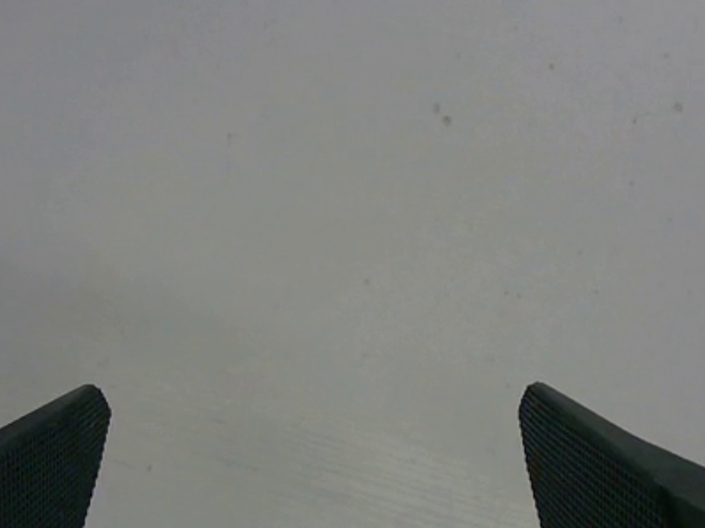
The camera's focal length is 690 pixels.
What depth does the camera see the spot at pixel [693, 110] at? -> I'd estimate 0.513 m.
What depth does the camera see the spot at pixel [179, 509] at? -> I'd estimate 0.336 m.
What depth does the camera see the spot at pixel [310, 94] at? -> I'd estimate 0.456 m.
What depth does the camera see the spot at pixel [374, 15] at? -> I'd estimate 0.494 m.
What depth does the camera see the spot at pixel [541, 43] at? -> I'd estimate 0.512 m.
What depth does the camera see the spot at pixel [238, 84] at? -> I'd estimate 0.449 m.
